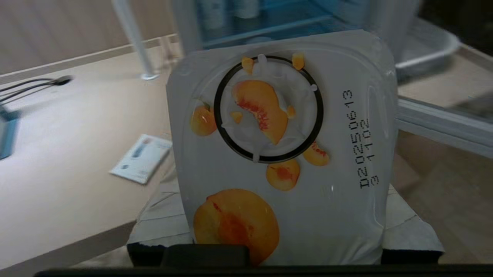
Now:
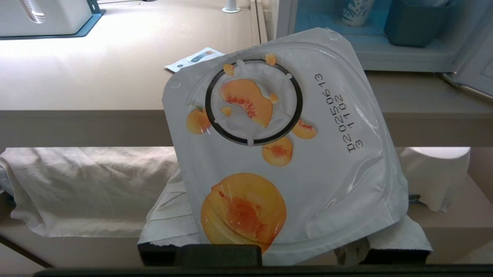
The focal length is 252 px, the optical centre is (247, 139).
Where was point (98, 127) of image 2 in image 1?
[67, 256]
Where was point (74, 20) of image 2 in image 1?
out of view
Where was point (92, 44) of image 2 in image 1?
[24, 164]
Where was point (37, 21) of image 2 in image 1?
out of view
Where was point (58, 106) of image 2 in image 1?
[20, 258]
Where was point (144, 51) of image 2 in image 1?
[83, 157]
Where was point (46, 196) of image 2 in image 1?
out of view
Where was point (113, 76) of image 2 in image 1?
[63, 200]
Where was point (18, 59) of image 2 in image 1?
out of view
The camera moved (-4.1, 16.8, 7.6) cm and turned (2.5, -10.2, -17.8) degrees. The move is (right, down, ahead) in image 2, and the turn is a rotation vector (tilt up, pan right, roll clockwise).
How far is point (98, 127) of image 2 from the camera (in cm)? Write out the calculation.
In image 1: (67, 256)
Lens distortion: small
With the camera's turn undone = (67, 256) rotated by (-2.5, 10.2, 17.8) degrees = (100, 207)
Shift in y = 207 − 127 = 80 px
Pixels from centre = 207 − 139 = 68 px
Depth = (focal length × move down − pixels from centre × move ahead) ÷ shift = (252 × 16.8 − 68 × 7.6) ÷ 80 = (4233.6 − 516.8) ÷ 80 = 3716.8 ÷ 80 = 46.5 cm
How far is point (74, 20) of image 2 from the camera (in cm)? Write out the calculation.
In image 1: out of view, so can't triangulate
Estimated depth ≈ 63.5 cm
